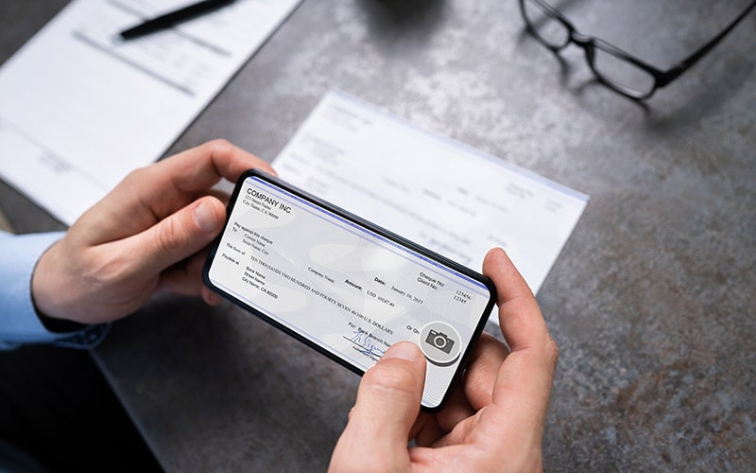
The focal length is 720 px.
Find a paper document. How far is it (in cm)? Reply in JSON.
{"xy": [429, 188], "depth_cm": 48.1}
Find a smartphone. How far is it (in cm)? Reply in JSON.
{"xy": [345, 281], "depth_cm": 38.6}
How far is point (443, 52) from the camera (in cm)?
53.2
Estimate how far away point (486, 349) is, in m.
0.390
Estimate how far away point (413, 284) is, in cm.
37.7
